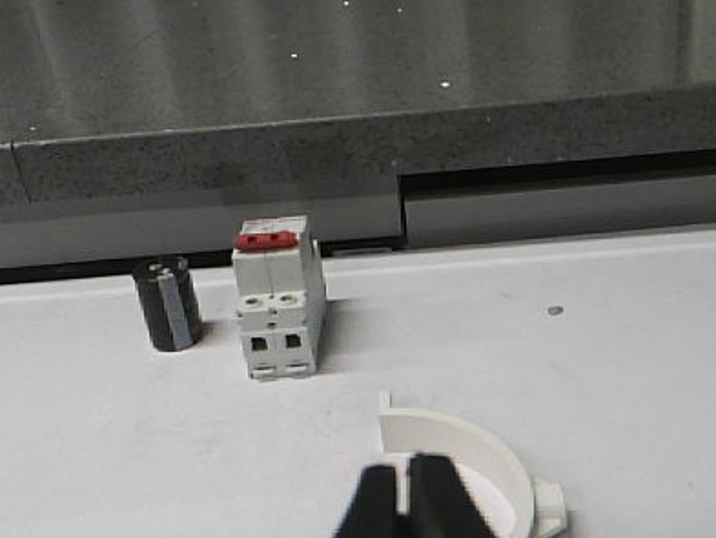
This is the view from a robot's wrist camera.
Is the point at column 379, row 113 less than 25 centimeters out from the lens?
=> No.
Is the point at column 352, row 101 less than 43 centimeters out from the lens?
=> No.
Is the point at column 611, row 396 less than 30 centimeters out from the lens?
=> No.
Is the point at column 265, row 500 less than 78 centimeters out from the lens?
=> Yes.
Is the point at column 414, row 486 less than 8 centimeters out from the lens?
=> No.
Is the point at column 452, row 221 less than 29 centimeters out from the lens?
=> No.
